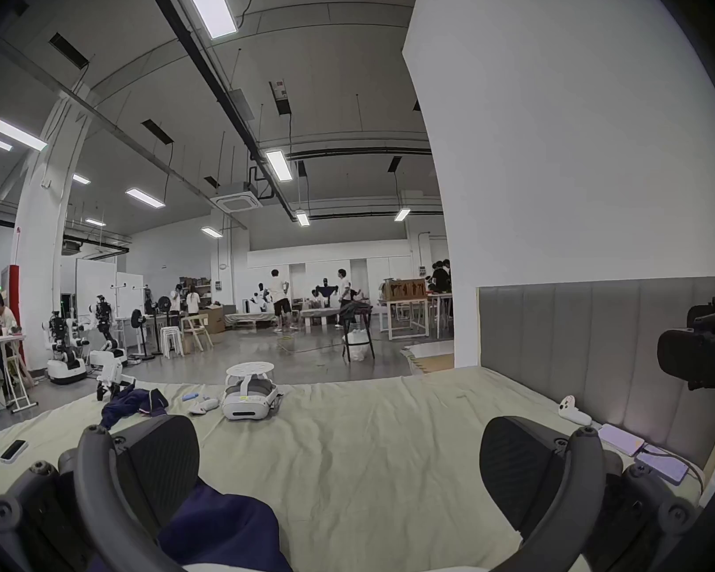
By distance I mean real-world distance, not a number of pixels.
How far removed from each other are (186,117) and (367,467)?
6851mm

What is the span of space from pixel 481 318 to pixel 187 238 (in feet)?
30.287

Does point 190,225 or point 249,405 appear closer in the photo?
point 249,405

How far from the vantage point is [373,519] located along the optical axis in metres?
0.301

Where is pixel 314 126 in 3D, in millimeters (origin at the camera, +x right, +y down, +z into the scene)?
(-1022, -4034, 5482)

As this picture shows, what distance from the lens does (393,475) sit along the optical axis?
423 millimetres

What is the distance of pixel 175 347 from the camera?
3.585 metres

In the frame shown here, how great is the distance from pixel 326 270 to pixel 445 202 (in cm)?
614.7

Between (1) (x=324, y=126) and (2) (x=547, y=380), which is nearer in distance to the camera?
(2) (x=547, y=380)

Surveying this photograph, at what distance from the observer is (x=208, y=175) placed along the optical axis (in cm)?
636.8

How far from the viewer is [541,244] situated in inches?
29.64

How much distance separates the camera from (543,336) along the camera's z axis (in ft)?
2.250

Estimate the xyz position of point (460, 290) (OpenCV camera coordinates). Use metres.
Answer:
(0.638, 0.020, 1.471)

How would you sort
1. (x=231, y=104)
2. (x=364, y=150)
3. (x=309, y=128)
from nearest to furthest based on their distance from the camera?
1. (x=231, y=104)
2. (x=364, y=150)
3. (x=309, y=128)

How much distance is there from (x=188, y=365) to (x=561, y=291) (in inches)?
163.24

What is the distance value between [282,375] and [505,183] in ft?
9.223

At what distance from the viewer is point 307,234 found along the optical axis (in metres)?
7.864

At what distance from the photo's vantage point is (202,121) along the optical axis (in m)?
4.340

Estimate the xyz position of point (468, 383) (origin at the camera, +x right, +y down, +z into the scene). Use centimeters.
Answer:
(45.0, 38.3, 89.5)

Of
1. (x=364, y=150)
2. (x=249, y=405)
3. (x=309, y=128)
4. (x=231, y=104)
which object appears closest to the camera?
(x=249, y=405)

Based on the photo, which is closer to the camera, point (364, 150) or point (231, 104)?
point (231, 104)

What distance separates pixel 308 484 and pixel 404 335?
4.419 m

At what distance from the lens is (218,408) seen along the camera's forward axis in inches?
29.28
